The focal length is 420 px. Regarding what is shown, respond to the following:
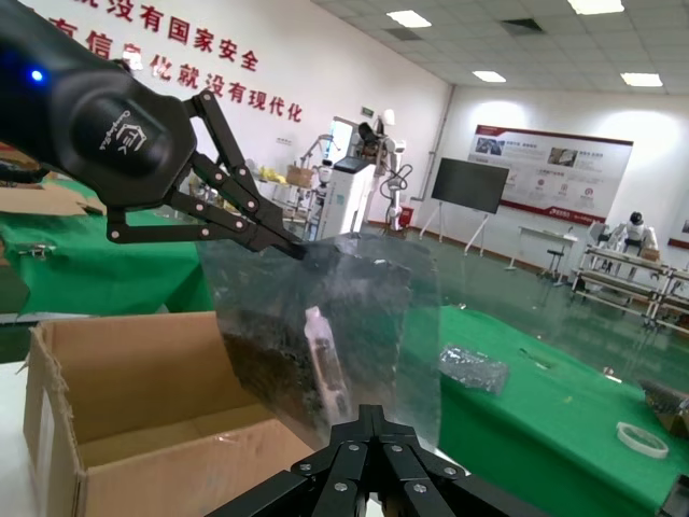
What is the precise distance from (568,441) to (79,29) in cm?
580.7

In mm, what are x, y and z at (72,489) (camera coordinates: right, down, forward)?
(-183, 153, 279)

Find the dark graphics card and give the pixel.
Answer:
(285, 372)

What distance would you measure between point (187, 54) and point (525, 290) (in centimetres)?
528.8

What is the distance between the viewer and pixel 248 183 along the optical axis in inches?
11.03

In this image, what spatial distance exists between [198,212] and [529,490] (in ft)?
2.872

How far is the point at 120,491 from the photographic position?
0.287 m

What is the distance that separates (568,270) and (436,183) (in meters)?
2.569

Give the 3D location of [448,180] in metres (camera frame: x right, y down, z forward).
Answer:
(1.744, -1.388, 7.244)

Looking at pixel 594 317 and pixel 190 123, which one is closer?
pixel 190 123

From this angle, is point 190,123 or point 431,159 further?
point 431,159

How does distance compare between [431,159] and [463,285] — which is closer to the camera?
[463,285]

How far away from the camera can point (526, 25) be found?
16.952 feet

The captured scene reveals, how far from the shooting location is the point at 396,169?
10.960 feet

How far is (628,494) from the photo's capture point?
72.3 cm

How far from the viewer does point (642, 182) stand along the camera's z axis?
5820mm

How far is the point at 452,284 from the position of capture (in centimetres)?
512.5

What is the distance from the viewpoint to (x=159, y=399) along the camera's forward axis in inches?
21.32
